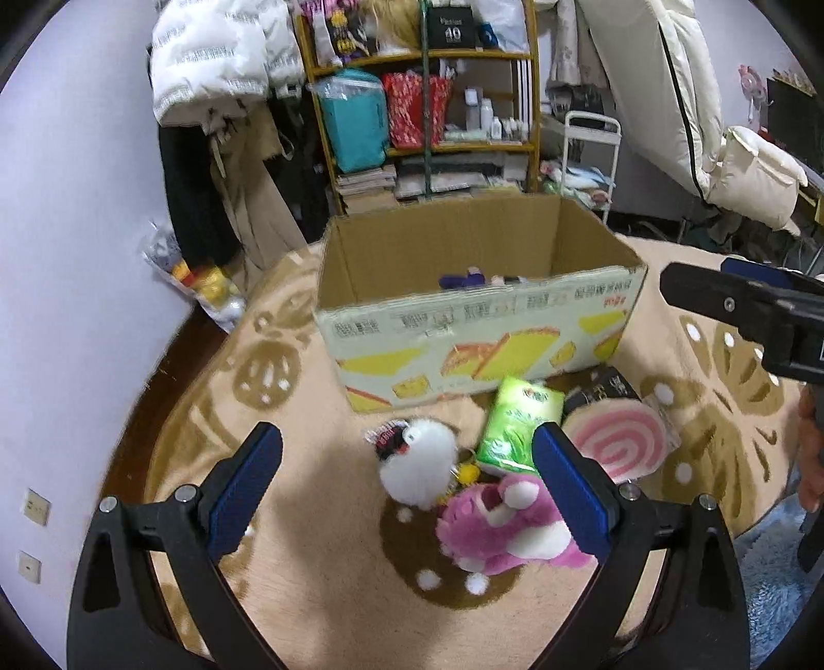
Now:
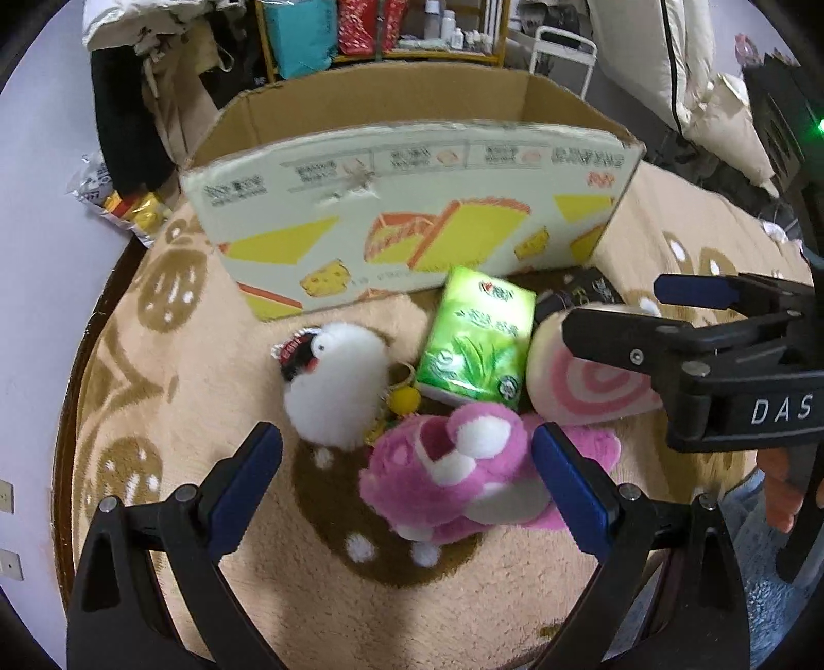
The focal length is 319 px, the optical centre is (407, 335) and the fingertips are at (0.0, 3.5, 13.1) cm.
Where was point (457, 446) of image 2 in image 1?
[504, 501]
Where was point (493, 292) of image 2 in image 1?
[532, 396]
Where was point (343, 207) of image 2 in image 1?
[430, 341]
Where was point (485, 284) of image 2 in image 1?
[527, 390]
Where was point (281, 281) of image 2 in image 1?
[379, 386]
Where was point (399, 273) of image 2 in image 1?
[465, 382]
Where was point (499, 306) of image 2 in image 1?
[537, 406]
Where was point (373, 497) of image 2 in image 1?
[445, 536]
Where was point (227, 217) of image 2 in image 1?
[348, 345]
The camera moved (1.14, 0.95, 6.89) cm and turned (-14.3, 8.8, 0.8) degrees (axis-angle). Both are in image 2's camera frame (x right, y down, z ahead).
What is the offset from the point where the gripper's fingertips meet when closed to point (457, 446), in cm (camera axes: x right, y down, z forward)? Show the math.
In image 1: (504, 501)
Lens distortion: too large to triangulate
Depth by eye ≈ 10.8 cm
Right of the camera ≈ 1.8 cm
Down from the camera ≈ 4.0 cm
Offset = (right, down, depth) - fingertips = (1.8, 4.0, 10.8) - (0.0, 3.5, 13.1) = (1.8, 0.5, -2.3) cm
Would closing now pinch that exact spot? yes
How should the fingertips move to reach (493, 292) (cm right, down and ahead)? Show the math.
In image 1: (532, 396)
Lens distortion: too large to triangulate
Depth by eye ≈ 16.7 cm
Right of the camera = (x - centre x) · depth / focal length = (493 - 407) · 16.7 / 319 = 4.5 cm
Down from the camera = (y - centre y) · depth / focal length = (292 - 335) · 16.7 / 319 = -2.3 cm
Offset = (right, down, depth) - fingertips = (4.5, -2.3, 16.7) - (0.0, 3.5, 13.1) = (4.5, -5.8, 3.6) cm
Would closing now pinch that exact spot? no
